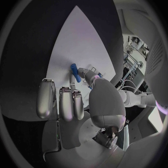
I'm trying to tell which is farther from the camera, the small blue peg @ (75, 72) or the surface at (105, 70).
surface at (105, 70)

I'm trying to tell which is farther from the camera, the surface at (112, 54) or the surface at (93, 44).
surface at (112, 54)

I'm trying to tell which is farther from the camera, the surface at (74, 30) or the surface at (48, 75).
surface at (48, 75)

I'm trying to tell which is farther from the camera, the surface at (47, 47) or the surface at (122, 73).
surface at (122, 73)

